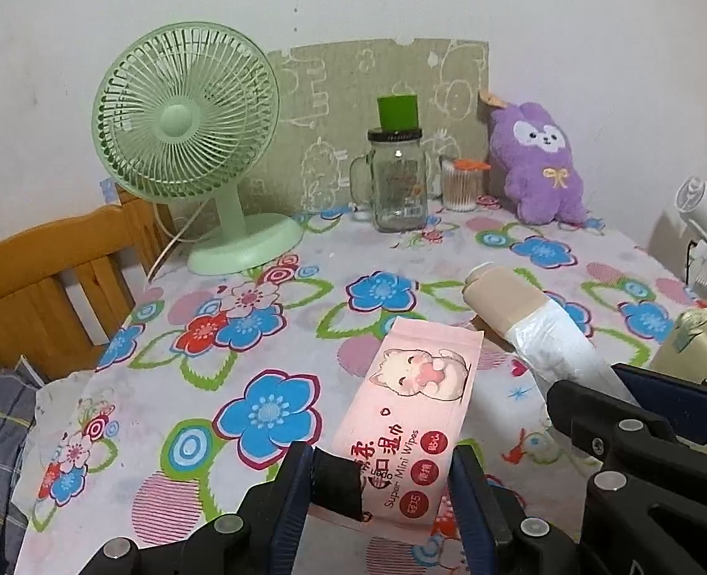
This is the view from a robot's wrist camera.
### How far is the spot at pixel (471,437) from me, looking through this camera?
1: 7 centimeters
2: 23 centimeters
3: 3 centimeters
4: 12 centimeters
2

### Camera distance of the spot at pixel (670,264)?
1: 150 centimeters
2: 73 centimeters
2

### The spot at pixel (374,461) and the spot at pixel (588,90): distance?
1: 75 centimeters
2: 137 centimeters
1

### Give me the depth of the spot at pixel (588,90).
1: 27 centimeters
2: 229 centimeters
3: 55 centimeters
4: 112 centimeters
3

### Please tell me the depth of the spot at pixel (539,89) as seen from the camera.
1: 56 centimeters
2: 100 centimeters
1

